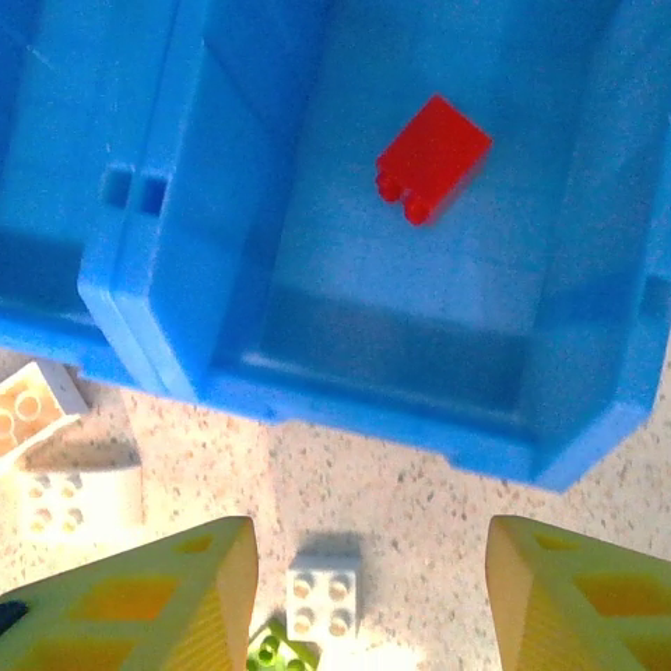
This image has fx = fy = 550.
Which is horizontally closer to the image's left edge, the small white square brick located at x=326, y=594 or the small red brick located at x=431, y=157?
A. the small white square brick B. the small red brick
Answer: A
To place a cup beside the small white square brick located at x=326, y=594 on the side away from the small red brick located at x=431, y=157, should it go left or right of the small white square brick located at x=326, y=594 in the image?
A. left B. right
Answer: A
